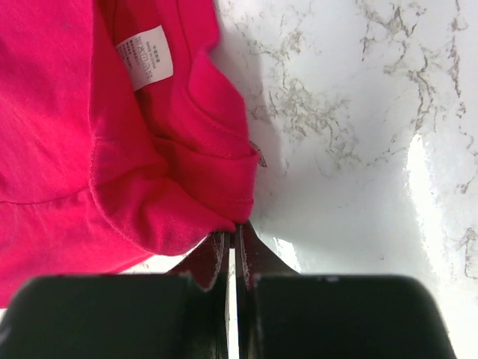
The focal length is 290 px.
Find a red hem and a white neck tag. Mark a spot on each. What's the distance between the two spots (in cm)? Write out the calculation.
Red hem: at (216, 198), depth ≈ 13.9 cm
White neck tag: at (144, 56), depth ≈ 13.8 cm
Difference across the image ≈ 7.6 cm
Depth difference = 13.9 - 13.8 = 0.1 cm
Straight-line distance = √(difference across the image² + depth difference²) = √(7.6² + 0.1²) = 7.6 cm
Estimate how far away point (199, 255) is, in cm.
9.2
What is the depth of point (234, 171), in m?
0.135
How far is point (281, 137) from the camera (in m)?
0.132
